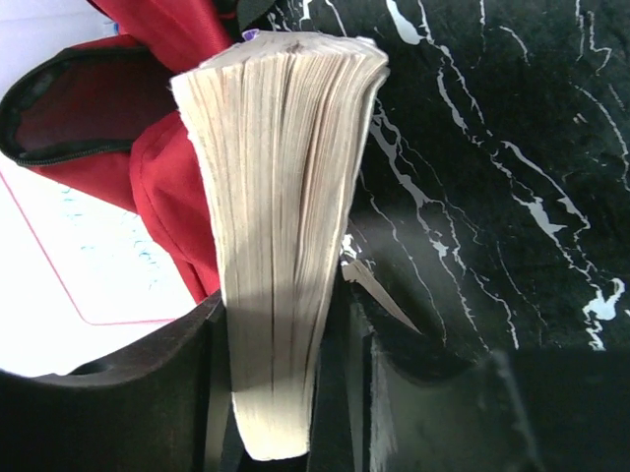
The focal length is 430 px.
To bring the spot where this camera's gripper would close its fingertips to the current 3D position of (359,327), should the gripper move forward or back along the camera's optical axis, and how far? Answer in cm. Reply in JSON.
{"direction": "back", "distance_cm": 5.2}

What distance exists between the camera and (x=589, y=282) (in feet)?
0.521

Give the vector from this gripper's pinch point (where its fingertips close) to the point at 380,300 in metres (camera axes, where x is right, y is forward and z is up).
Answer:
(0.052, 0.138, -0.024)

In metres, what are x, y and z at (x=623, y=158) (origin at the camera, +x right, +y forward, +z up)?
(0.096, 0.132, 0.024)

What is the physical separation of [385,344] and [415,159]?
146 millimetres

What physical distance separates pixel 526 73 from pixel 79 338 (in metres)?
0.891

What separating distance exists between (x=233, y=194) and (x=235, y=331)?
0.133 ft

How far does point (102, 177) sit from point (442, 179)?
23.7 centimetres

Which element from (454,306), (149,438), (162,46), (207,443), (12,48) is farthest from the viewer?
(12,48)

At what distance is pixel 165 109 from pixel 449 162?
25.0 centimetres

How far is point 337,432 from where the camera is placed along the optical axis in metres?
0.179

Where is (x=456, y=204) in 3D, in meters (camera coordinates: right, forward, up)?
(0.067, 0.201, 0.015)

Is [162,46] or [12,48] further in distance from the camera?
[12,48]

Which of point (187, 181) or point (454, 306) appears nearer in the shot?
point (454, 306)

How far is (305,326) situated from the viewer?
124 millimetres

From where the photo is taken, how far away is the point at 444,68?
177 mm

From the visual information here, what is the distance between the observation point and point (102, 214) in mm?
700

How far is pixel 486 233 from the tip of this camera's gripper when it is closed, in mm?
99

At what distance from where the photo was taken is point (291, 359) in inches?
5.08

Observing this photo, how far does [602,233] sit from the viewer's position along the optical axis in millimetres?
147

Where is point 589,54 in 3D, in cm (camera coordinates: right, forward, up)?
(8.3, 12.9, 5.5)

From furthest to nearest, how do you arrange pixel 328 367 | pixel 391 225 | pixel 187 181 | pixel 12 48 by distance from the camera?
pixel 12 48, pixel 187 181, pixel 391 225, pixel 328 367

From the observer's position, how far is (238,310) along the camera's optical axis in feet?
0.392

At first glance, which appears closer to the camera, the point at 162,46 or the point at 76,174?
the point at 76,174

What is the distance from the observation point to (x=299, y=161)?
10.5cm

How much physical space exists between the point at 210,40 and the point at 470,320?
0.766ft

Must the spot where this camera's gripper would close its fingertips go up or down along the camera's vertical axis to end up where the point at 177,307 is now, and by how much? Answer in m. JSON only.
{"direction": "down", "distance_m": 0.112}
